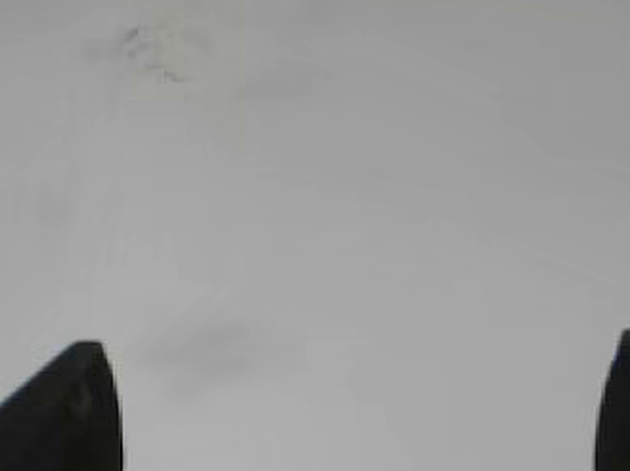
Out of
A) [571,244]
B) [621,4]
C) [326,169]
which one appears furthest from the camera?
[621,4]

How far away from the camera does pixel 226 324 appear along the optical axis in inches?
15.38

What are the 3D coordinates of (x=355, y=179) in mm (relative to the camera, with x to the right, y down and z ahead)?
(18, -26, 427)

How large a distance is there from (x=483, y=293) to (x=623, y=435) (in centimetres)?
27.5

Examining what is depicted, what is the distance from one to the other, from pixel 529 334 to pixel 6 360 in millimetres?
211

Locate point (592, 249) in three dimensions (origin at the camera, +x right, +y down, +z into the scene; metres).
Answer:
(0.118, 0.006, 0.392)

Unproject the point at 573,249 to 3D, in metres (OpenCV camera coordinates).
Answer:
(0.110, 0.006, 0.393)

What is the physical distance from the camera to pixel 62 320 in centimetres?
40.0

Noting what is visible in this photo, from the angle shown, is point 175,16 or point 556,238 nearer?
point 556,238

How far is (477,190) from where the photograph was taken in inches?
16.37

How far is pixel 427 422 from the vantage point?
0.356m

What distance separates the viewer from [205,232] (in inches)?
16.48

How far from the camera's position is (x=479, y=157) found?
426 millimetres

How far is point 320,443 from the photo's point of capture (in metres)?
0.356

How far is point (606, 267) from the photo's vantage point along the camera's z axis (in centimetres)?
38.6

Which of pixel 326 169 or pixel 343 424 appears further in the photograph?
pixel 326 169

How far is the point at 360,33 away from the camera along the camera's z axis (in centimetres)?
48.0

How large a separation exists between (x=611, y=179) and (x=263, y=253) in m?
0.158

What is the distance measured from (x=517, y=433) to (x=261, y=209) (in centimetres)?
15.0

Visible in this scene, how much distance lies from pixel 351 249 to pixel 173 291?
0.254ft

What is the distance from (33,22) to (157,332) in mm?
210

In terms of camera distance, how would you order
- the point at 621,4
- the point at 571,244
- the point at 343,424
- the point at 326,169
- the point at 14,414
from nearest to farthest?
the point at 14,414 < the point at 343,424 < the point at 571,244 < the point at 326,169 < the point at 621,4

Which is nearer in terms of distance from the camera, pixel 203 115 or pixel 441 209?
pixel 441 209
